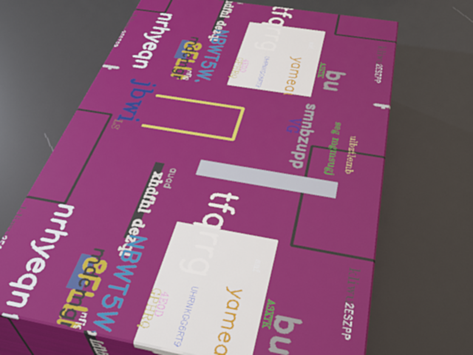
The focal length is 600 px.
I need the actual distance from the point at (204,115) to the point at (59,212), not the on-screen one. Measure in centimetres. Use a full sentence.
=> A straight line from the point at (204,115) to the point at (59,212) would be 8.7 centimeters long.
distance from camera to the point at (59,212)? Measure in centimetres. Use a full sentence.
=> From the viewpoint of this photo, the point at (59,212) is 26.4 centimeters away.
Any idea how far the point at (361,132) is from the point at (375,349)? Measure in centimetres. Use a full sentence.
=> The vector from the point at (361,132) to the point at (375,349) has a length of 10.4 centimeters.
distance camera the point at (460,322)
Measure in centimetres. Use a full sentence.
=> Measured from the camera, the point at (460,322) is 29.0 centimeters away.
